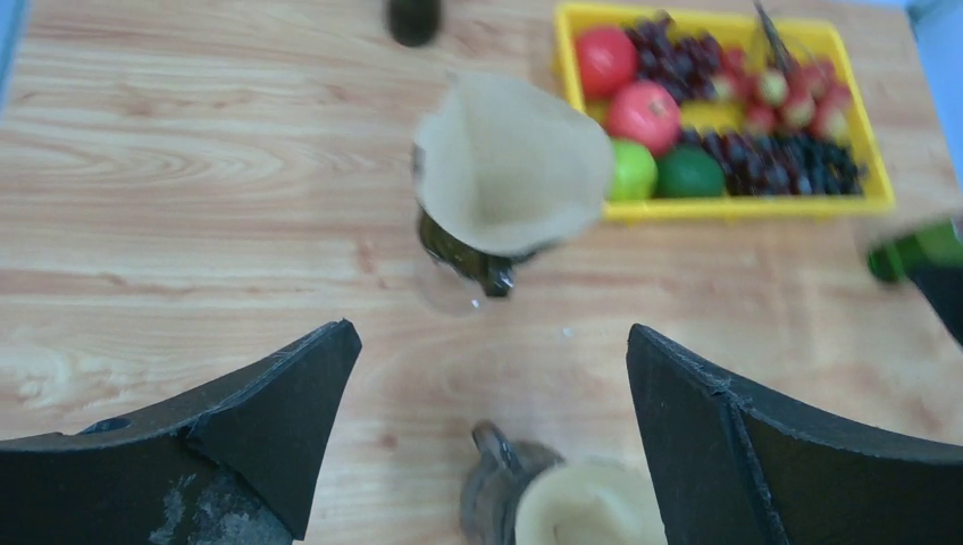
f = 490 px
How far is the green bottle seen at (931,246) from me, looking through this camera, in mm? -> 521
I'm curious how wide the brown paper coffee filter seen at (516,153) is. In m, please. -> 0.106
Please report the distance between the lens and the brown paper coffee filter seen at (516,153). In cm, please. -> 28.4
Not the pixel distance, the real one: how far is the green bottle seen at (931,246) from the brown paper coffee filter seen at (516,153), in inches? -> 20.4
